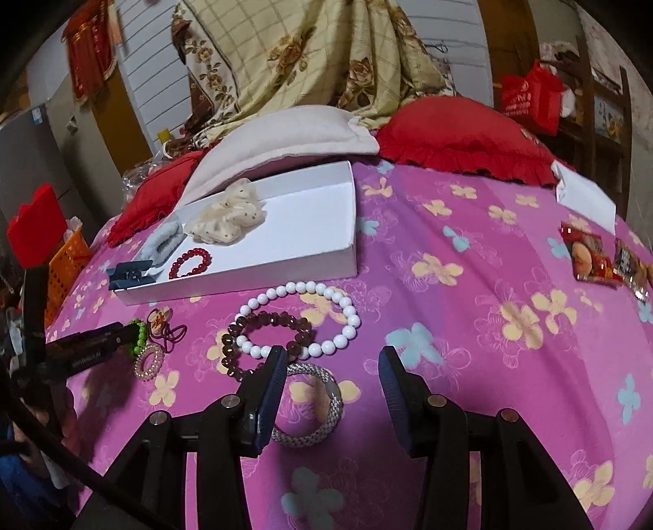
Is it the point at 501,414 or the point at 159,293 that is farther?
the point at 159,293

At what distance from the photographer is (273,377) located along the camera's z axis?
0.292ft

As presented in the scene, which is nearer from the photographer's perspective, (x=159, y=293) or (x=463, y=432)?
(x=463, y=432)

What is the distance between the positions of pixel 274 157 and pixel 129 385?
15.61 inches

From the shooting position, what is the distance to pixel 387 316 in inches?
7.06

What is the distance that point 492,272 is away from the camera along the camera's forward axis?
17.5cm

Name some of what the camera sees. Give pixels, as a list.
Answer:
- brown bead bracelet (261, 338)
- white pearl bracelet (327, 314)
- silver mesh bangle (314, 408)
- clear coil tie (148, 361)

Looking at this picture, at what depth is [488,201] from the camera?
253 millimetres

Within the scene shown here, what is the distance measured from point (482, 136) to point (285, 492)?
0.477m

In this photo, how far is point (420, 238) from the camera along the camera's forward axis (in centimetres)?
22.6

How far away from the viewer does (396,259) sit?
0.706ft

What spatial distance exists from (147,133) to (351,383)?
5.061ft

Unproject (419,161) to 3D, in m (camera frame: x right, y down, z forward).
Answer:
(0.144, -0.205, 0.345)

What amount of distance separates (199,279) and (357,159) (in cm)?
31.9

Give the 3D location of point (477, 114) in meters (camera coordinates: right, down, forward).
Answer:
(0.256, -0.302, 0.297)

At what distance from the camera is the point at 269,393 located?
8.1cm

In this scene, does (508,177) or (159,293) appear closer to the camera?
(159,293)

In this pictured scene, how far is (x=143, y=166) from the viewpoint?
777 mm
